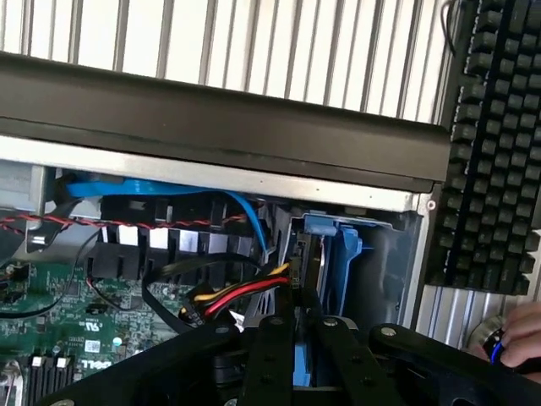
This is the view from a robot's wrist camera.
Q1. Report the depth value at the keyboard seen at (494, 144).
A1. 31.9 centimetres

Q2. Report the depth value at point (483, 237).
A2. 32.8 centimetres

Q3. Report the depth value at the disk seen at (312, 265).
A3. 18.9 centimetres

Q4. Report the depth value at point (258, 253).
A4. 23.7 centimetres

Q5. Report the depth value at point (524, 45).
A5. 30.8 centimetres

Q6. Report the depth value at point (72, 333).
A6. 31.0 centimetres

